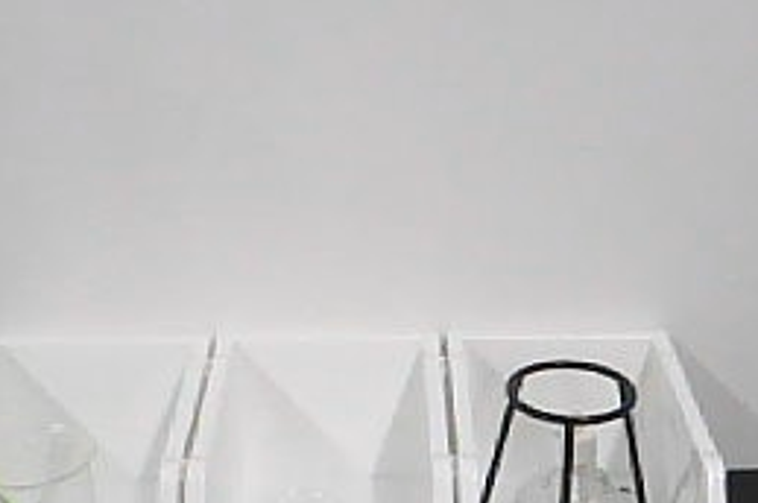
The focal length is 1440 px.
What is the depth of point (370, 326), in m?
0.997
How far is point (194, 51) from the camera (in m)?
0.917
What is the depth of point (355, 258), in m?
0.978
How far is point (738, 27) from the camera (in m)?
0.919
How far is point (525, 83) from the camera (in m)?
0.928
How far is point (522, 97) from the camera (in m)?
0.932
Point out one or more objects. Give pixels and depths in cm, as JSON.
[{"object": "glass beaker with green stirrer", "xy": [45, 486], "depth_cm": 100.3}, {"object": "black metal tripod stand", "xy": [621, 410], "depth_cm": 99.6}]
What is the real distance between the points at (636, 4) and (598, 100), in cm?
6.6
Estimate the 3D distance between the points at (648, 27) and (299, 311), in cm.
29.9
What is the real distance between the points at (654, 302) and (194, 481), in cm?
35.1
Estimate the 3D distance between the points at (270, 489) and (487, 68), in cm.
33.3
